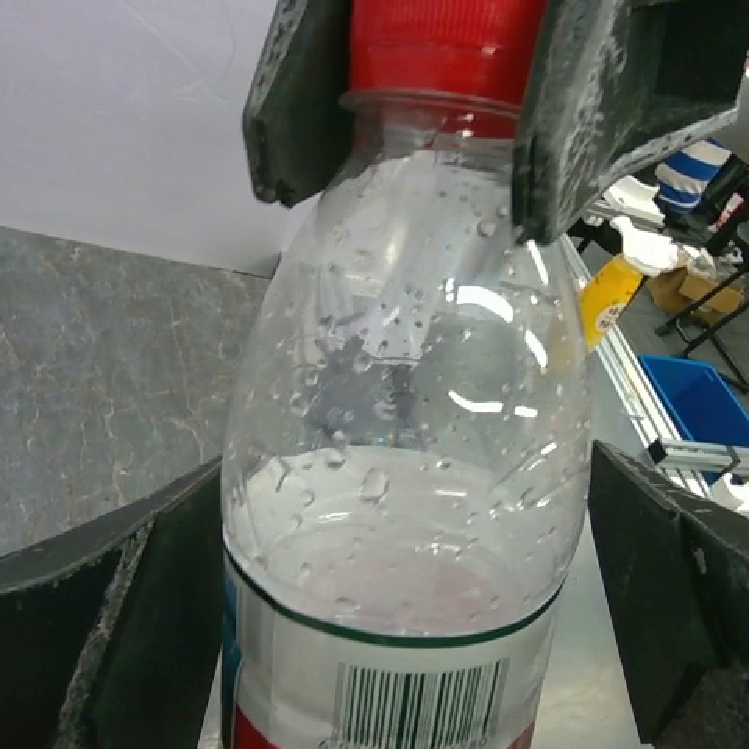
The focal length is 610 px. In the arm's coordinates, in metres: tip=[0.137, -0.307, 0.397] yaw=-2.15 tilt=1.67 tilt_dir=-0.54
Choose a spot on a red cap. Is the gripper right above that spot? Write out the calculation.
Red cap: at (470, 47)
Where the gripper would land: (418, 452)
Gap right in the image ≈ -0.027 m, after correcting for the viewing angle (in raw pixels, the point is right of the landing spot)
Gap up in the image ≈ -0.010 m, after correcting for the viewing angle (in raw pixels, the point is above the landing spot)
Image right, in the arm's axes = (cos(yaw), sin(yaw)) = (cos(-2.15), sin(-2.15)) = (-0.547, -0.837)
Image up, in the arm's axes = (-sin(yaw), cos(yaw)) = (0.837, -0.547)
Move = gap right × image right + gap up × image up = -0.027 × (-0.547, -0.837) + (-0.010) × (0.837, -0.547) = (0.006, 0.028) m
Target = tip + move = (0.137, -0.307) + (0.006, 0.028) = (0.143, -0.279) m
Distance to move = √(0.006² + 0.028²) = 0.029 m
Lined up (within 0.02 m)? 0.029 ≥ 0.02, so no
